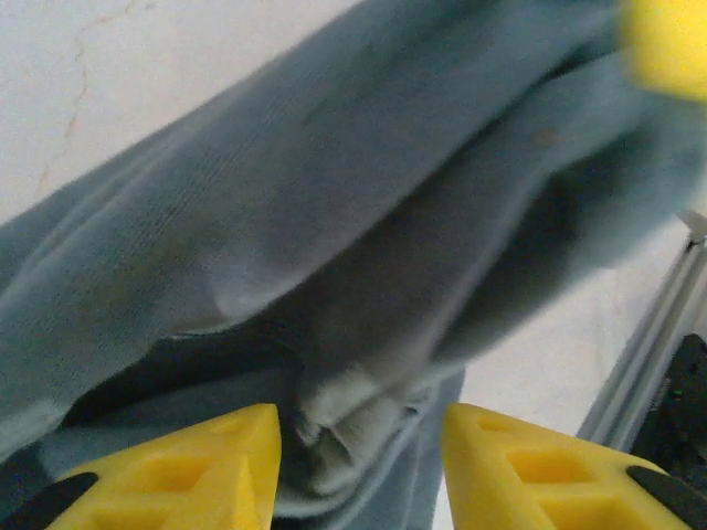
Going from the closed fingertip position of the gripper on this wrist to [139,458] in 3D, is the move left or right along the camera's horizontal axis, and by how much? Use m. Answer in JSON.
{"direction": "left", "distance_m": 0.036}

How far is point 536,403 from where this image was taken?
331 mm

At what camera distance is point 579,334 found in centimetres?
37.9

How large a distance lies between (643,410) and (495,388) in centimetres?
15.4

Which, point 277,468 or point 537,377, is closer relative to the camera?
point 277,468

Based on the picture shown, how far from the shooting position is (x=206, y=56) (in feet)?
1.128

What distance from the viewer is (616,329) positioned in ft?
1.311

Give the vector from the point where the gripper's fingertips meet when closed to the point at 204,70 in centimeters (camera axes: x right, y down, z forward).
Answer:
(-11.9, -18.7, 24.5)

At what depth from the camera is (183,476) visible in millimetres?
72

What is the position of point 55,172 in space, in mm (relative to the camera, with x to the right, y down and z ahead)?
(-183, -56, 263)

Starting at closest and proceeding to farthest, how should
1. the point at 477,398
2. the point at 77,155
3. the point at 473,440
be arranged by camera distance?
the point at 473,440 → the point at 77,155 → the point at 477,398

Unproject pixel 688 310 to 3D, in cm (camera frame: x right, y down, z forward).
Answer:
(35.3, 4.9, 45.3)

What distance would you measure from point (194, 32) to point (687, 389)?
1.696 ft

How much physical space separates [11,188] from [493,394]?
0.340 m

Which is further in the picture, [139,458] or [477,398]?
[477,398]

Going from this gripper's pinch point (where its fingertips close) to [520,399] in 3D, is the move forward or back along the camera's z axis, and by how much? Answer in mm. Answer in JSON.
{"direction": "forward", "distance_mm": 234}

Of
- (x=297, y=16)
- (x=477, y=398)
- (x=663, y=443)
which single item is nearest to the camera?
(x=477, y=398)

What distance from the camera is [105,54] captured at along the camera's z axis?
310 millimetres

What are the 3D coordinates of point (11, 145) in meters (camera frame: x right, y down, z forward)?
(-0.207, -0.072, 0.260)

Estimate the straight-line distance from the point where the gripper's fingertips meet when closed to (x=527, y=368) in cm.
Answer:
28.7

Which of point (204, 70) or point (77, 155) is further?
point (204, 70)

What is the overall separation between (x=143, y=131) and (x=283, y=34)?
16.8 cm

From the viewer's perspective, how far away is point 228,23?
14.47 inches

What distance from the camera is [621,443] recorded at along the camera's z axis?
0.345m

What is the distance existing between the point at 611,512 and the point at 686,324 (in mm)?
491

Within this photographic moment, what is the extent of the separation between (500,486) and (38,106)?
337mm

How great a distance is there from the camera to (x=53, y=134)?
272 millimetres
